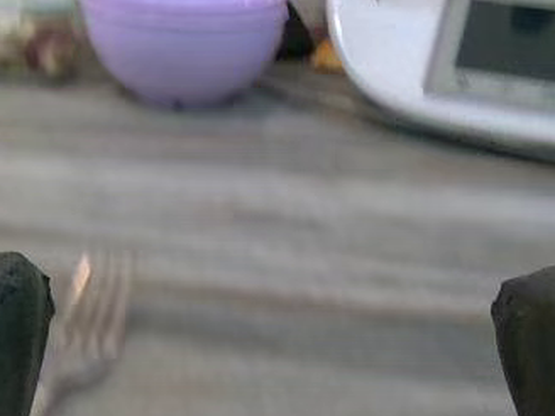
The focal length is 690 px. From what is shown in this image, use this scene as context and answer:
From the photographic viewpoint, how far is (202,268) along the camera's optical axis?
0.277 m

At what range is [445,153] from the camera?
0.432m

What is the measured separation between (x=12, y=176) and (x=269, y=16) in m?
0.196

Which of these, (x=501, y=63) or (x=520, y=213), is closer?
(x=520, y=213)

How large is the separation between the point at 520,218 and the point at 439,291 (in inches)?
3.91

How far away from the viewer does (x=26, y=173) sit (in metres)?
0.349

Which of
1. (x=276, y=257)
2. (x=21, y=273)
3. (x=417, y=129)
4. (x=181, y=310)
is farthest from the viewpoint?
(x=417, y=129)

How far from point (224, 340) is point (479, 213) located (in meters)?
0.176

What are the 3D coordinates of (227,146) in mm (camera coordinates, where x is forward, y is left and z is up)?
(412, 31, 37)

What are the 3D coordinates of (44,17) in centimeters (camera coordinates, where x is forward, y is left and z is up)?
(47.0, 16.1, 13.1)

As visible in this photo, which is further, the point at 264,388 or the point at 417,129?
the point at 417,129

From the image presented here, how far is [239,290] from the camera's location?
26.5 centimetres

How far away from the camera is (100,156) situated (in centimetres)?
38.1

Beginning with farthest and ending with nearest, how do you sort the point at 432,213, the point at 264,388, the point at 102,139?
the point at 102,139 → the point at 432,213 → the point at 264,388

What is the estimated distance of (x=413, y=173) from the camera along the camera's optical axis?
1.303 ft

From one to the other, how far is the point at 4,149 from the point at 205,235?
0.150 meters

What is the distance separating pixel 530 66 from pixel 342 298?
0.233m

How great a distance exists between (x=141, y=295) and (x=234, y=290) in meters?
0.036

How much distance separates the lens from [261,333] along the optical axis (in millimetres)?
239

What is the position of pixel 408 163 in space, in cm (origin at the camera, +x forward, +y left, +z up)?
(41.3, -7.6, 2.6)

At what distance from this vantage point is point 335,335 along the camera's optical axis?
0.243 metres

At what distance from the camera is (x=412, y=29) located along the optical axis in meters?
0.445

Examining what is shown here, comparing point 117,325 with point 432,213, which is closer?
point 117,325
